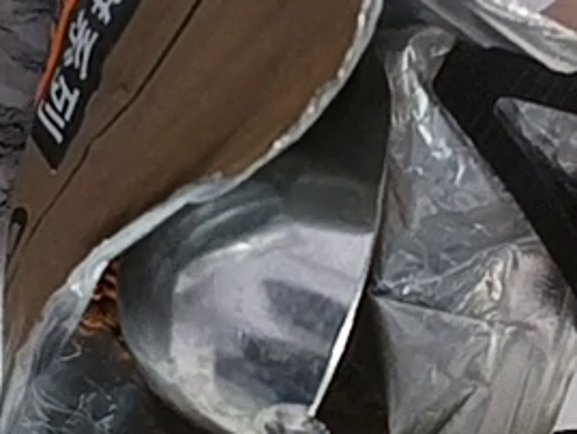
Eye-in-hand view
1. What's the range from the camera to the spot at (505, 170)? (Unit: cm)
approx. 16.1 centimetres
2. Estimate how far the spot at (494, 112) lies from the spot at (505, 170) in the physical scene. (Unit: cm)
approx. 1.4 centimetres
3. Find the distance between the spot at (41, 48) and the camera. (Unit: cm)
approx. 24.1 centimetres
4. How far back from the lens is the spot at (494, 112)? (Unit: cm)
approx. 15.8 centimetres
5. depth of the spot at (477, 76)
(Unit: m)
approx. 0.155 metres
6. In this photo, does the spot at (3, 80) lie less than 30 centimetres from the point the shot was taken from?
yes
